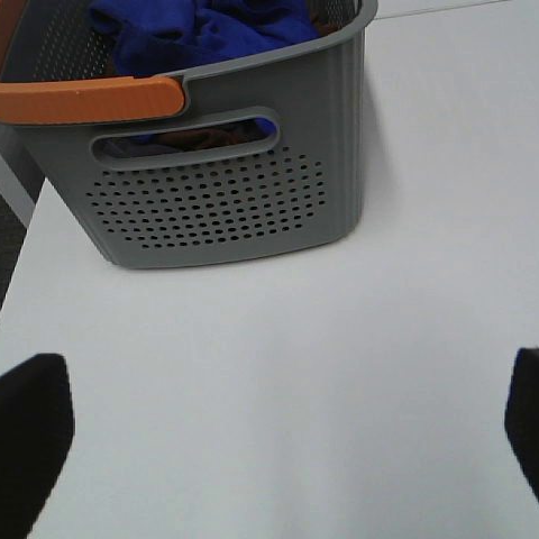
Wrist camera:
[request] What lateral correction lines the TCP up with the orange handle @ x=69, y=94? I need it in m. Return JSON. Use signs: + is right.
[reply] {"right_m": -0.122}
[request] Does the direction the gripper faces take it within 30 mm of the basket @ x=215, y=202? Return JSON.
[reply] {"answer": false}
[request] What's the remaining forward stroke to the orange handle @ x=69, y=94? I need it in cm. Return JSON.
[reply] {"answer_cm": 22.6}
